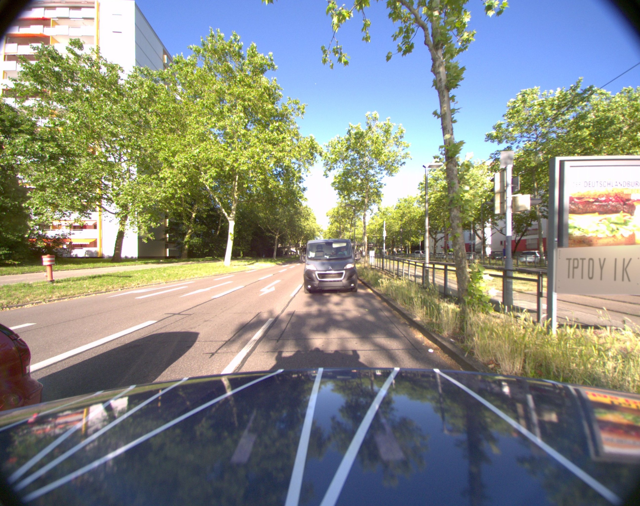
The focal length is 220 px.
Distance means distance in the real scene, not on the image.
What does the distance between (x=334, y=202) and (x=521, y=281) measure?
24.7 metres

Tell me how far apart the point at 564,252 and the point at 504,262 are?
2.72 meters

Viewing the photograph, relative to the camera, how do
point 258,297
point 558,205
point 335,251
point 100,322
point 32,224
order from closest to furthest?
point 558,205, point 100,322, point 258,297, point 335,251, point 32,224

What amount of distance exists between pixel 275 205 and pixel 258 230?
2862 cm

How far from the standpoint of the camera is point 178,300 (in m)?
8.82

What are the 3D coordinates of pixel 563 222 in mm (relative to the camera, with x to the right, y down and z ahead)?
(3439, -470, 3196)

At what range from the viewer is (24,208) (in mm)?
14221

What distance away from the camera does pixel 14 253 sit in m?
13.8

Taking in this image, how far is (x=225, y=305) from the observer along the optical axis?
306 inches

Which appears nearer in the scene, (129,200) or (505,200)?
(505,200)

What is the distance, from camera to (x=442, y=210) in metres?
29.7

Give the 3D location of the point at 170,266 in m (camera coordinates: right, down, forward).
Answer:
(-13.62, 0.96, 20.22)

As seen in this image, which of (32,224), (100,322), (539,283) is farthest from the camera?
(32,224)

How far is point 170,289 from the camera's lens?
37.9ft

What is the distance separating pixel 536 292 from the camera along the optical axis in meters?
3.53

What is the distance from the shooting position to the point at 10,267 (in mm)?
13387

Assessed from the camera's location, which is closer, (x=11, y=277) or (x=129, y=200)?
(x=11, y=277)

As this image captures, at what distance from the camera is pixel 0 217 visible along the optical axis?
1331cm

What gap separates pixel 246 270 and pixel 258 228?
3497 cm

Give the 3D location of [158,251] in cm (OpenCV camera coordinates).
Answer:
(-2878, -76, 3982)

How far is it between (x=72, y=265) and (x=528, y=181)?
39914 mm

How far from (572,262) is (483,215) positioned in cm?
2951
